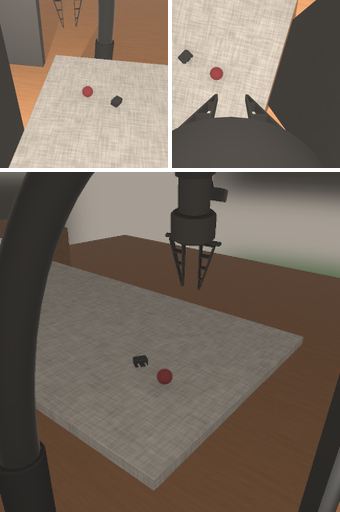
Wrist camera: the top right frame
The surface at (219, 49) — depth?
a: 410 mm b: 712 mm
a
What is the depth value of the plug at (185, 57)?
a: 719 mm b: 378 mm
b
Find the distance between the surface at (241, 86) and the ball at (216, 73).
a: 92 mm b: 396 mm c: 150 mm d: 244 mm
a
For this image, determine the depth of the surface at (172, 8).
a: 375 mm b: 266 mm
a
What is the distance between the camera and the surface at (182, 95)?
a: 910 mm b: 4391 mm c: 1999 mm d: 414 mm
d
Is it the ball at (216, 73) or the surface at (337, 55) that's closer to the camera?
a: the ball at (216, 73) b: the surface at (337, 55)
a
